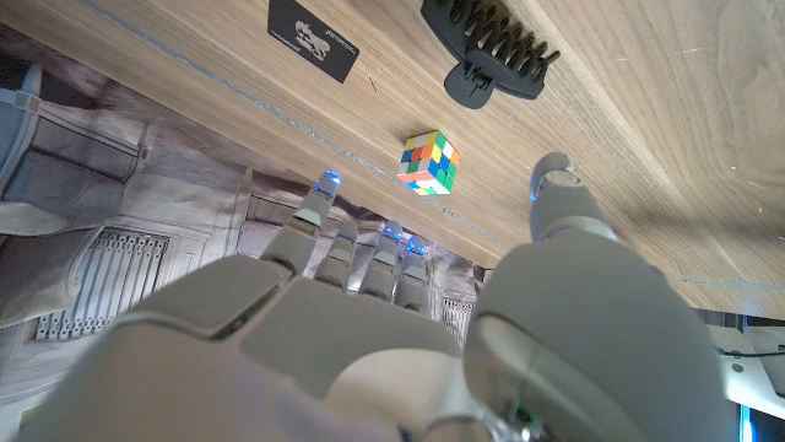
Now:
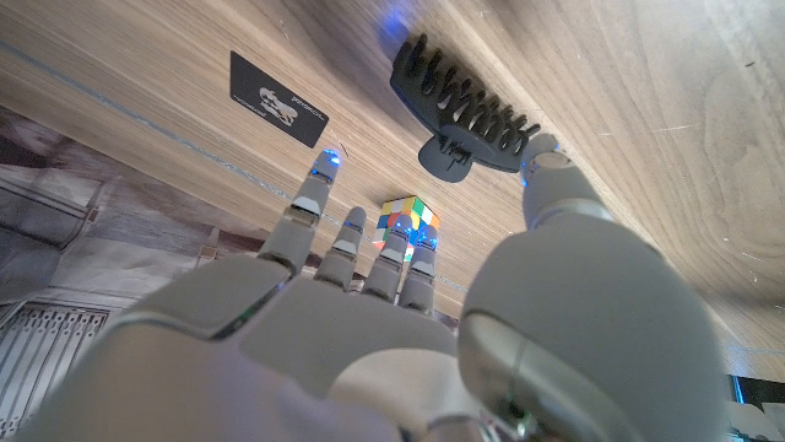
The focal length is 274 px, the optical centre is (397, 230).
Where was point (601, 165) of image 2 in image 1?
[617, 92]
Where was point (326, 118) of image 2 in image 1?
[357, 51]
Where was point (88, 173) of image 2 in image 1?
[134, 114]
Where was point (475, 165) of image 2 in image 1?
[495, 92]
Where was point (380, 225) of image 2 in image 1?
[404, 159]
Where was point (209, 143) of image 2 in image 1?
[244, 80]
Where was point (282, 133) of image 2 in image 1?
[314, 68]
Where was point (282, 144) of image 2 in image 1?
[314, 79]
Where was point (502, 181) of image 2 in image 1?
[521, 111]
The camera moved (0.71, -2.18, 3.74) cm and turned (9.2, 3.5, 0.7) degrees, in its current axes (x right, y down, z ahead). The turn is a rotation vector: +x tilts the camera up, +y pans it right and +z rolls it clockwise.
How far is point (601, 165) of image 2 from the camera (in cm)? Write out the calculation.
Same point in image 1: (617, 92)
Lens distortion: small, but non-square pixels can throw off triangulation
Depth ≈ 21.0 cm
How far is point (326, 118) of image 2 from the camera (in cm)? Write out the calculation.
Same point in image 1: (357, 51)
Lens distortion: small, but non-square pixels can throw off triangulation
Depth ≈ 25.3 cm
